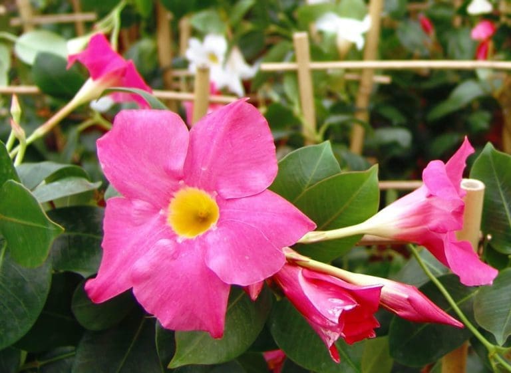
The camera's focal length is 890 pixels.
What is the distance between the camera and the pink petal at pixel column 124, row 244? Use cm.
33.7

How far away does the bamboo stake at pixel column 305, row 87 sit from the point where this was shot? Use cm.
64.7

I'd like the distance from the camera to the green leaf at pixel column 233, row 333. Use cm.
37.0

What distance is the pink flower at pixel column 191, row 212 from the camera at? Use cm.
35.4

